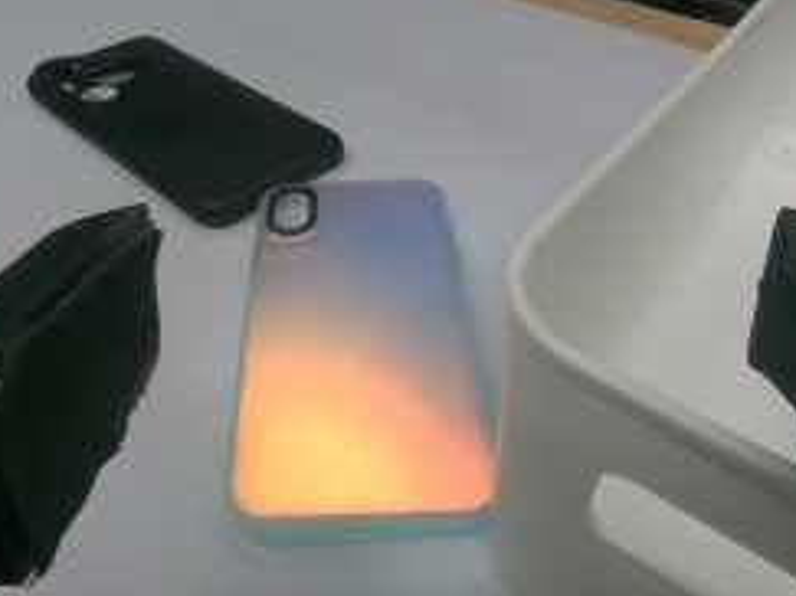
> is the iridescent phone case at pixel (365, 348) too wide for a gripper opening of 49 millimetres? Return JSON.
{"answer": true}
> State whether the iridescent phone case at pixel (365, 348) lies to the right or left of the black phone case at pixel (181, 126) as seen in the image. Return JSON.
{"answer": "right"}
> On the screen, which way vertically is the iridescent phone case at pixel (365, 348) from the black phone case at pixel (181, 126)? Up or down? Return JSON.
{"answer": "down"}
